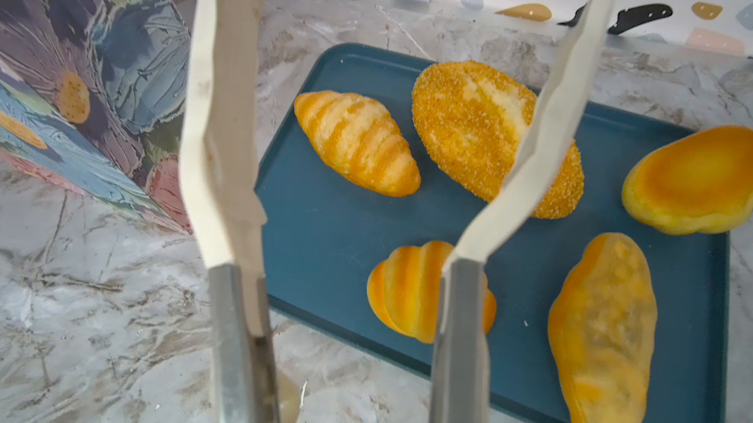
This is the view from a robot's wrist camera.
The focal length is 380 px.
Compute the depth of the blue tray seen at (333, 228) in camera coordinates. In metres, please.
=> 0.325 m.
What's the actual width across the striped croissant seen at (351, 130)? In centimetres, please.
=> 6.7 cm.
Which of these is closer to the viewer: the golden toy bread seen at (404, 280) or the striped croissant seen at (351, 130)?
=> The golden toy bread.
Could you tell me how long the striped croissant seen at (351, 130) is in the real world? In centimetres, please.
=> 10.5 cm.
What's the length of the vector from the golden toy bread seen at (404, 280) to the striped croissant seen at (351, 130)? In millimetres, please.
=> 122 mm.
